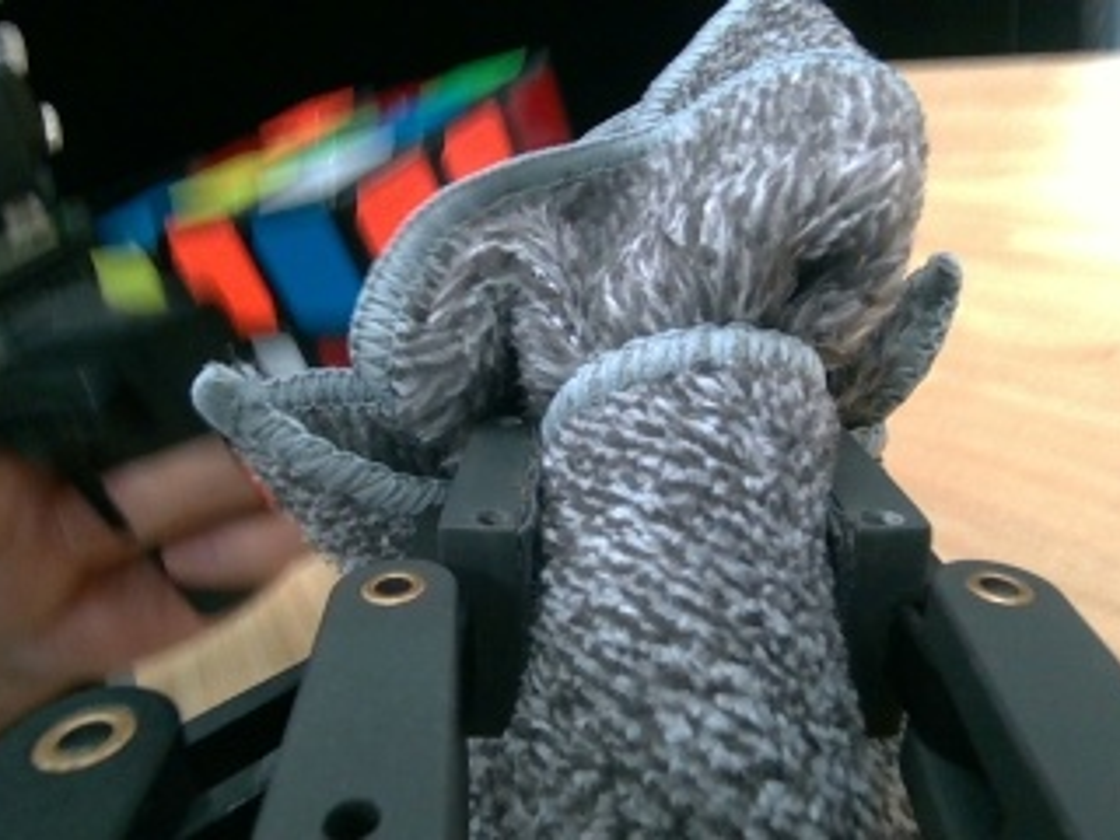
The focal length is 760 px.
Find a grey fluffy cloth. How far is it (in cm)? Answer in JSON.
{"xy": [645, 288], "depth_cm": 8.9}
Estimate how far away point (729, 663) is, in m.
0.068
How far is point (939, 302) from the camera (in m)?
0.101
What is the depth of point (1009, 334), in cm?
29.0
